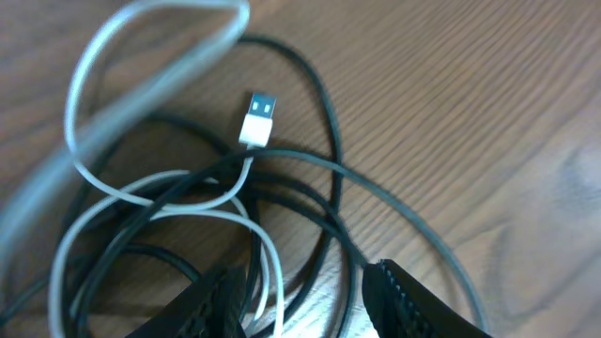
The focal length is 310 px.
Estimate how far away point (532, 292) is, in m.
0.174
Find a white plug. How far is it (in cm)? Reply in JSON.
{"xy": [255, 120], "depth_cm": 14.9}
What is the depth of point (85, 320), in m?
0.130
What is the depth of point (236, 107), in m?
0.163
